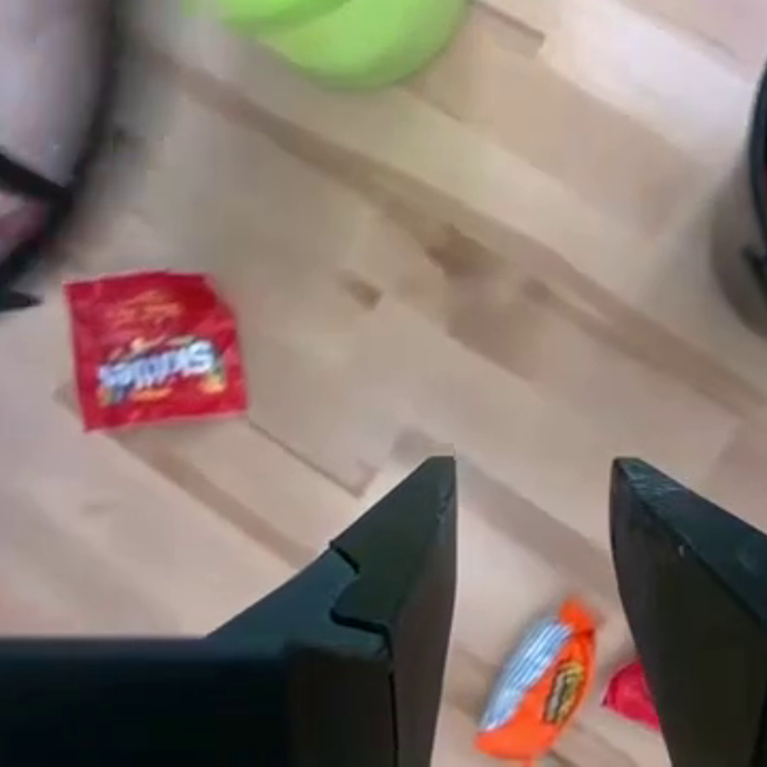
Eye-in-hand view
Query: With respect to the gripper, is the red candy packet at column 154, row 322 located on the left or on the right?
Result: left
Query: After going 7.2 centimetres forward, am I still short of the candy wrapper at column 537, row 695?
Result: yes
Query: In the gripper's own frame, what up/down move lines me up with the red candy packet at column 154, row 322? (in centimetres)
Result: 3.4 centimetres down
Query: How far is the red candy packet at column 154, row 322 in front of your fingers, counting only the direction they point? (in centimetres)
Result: 22.1 centimetres
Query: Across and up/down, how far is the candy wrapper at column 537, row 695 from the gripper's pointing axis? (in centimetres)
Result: 1.2 centimetres right, 17.9 centimetres down
